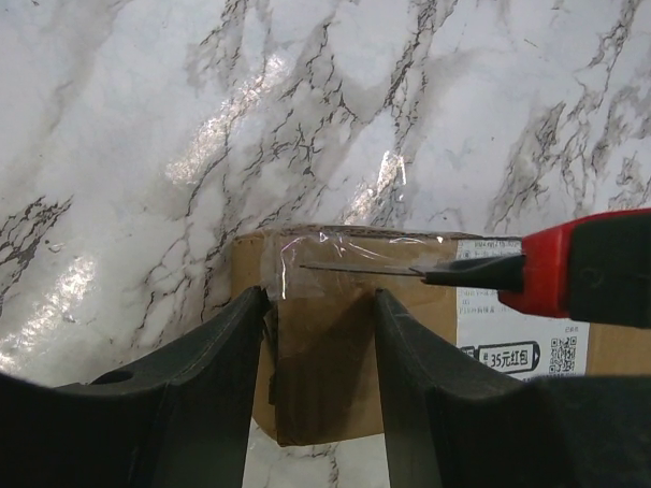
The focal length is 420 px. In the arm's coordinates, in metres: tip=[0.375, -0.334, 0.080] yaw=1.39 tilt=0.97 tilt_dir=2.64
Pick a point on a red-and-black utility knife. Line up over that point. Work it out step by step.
Red-and-black utility knife: pixel (602, 268)
Going straight down, the gripper lands at: (317, 298)
Error right in the image ≈ -0.002 m
Error up in the image ≈ 0.013 m
Image right, in the arm's axes = (cos(yaw), sin(yaw)) = (cos(1.39), sin(1.39)) = (0.180, 0.984)
Image up, in the arm's axes = (-sin(yaw), cos(yaw)) = (-0.984, 0.180)
Move = error right × image right + error up × image up = -0.002 × (0.180, 0.984) + 0.013 × (-0.984, 0.180) = (-0.013, 0.000) m
New position = tip + move = (0.375, -0.334) + (-0.013, 0.000) = (0.362, -0.334) m
Distance to move = √((-0.013)² + 0.000²) = 0.013 m
Already lined up (within 0.02 m)? 0.013 < 0.02, so yes
